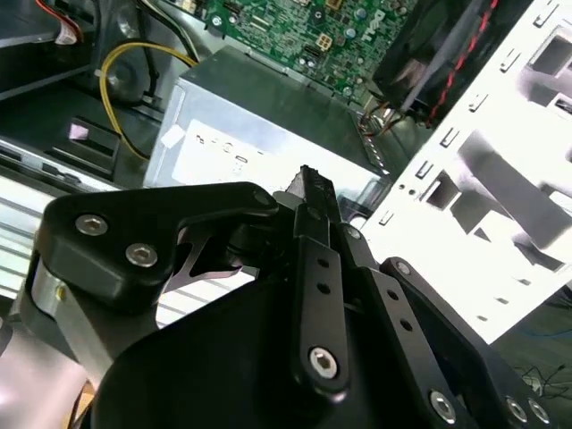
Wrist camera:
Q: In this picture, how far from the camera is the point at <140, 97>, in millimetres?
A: Roughly 352mm.
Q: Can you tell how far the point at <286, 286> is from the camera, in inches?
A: Roughly 3.6in.
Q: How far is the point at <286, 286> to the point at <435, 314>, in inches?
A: Roughly 1.9in.
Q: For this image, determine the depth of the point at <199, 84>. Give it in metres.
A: Roughly 0.201m.
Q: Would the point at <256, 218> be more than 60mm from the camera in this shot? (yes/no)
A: Yes.
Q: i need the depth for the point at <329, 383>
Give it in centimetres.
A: Roughly 6.2cm.
